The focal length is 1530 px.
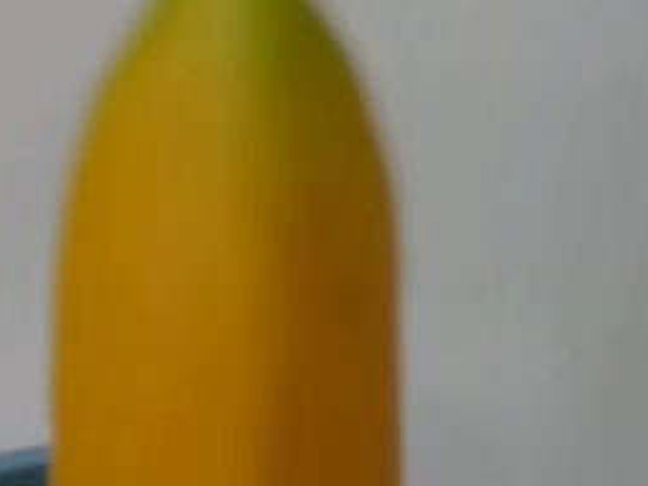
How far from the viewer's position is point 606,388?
0.332 m

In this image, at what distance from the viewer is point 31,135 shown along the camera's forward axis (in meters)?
0.433

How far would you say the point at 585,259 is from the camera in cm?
35.3

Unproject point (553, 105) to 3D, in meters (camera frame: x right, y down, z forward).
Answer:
(0.057, -0.035, 0.384)

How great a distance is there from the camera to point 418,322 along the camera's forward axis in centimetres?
35.5

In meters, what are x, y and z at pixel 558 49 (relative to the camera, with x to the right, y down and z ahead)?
(0.060, -0.050, 0.395)

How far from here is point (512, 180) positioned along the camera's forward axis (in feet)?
1.223

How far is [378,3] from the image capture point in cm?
42.5

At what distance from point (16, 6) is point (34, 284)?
0.116 meters

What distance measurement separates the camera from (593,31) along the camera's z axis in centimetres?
39.5

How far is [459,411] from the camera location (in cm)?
33.8

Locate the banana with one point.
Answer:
(231, 426)
